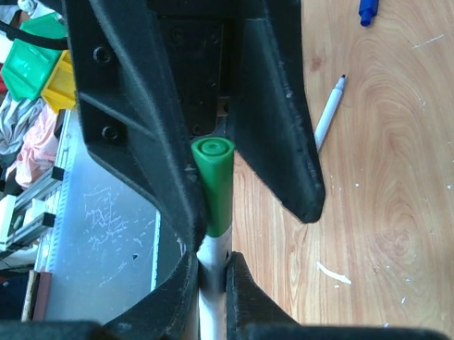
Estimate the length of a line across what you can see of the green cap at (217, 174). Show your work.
Real span ≈ 2.9 cm
Edge pixels: (211, 136), (227, 227)
Span in pixels = √((227 - 211)² + (227 - 136)²) = 92 px
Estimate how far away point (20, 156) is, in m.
1.201
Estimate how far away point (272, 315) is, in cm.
8.4
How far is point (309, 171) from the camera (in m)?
0.112
